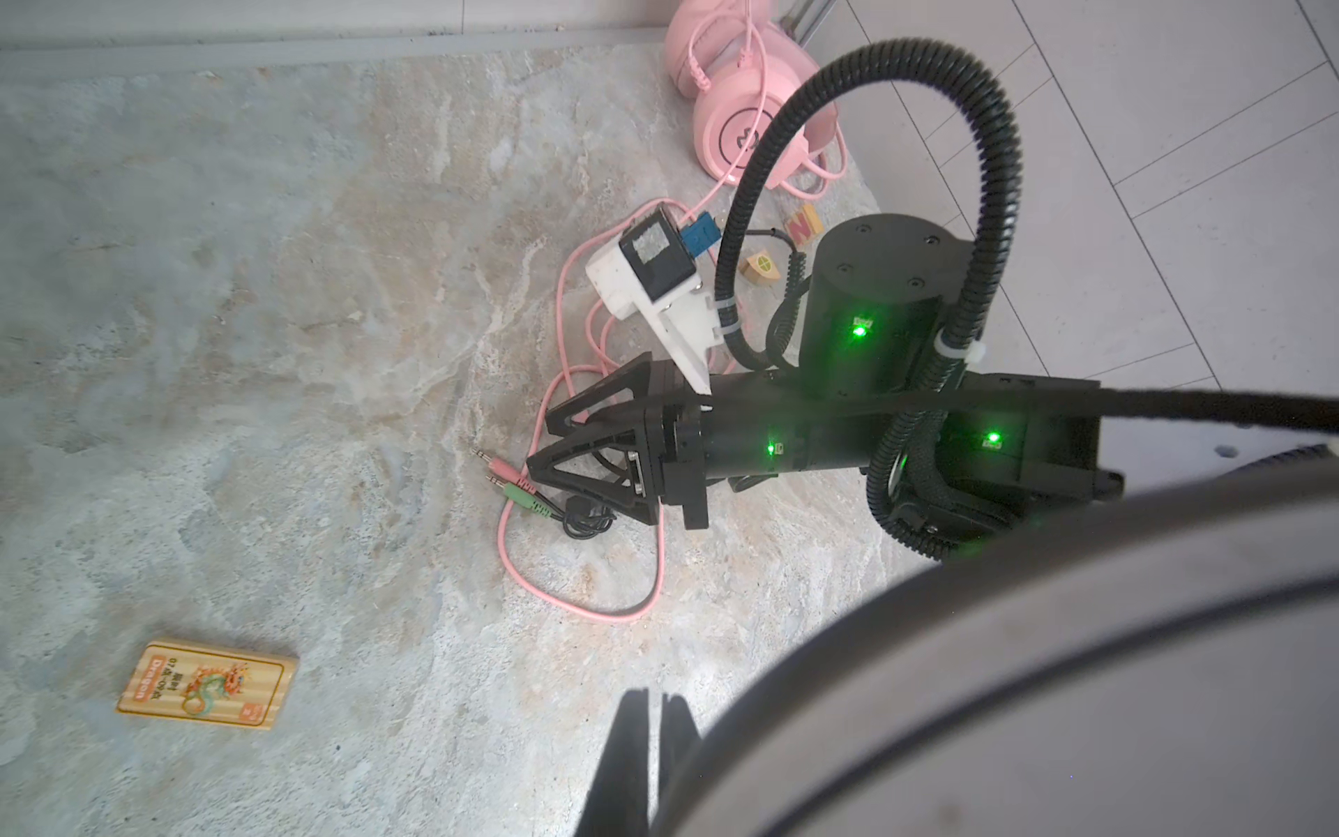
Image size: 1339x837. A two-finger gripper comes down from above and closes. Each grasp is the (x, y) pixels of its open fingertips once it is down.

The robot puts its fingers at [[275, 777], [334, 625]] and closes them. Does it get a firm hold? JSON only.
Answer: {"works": false, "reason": "slips"}

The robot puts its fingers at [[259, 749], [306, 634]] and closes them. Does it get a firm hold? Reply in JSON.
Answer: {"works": true}

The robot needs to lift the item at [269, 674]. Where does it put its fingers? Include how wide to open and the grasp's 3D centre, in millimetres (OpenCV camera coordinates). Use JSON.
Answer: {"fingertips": [[195, 744], [245, 624]], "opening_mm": 51, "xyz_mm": [-210, 109, 230]}

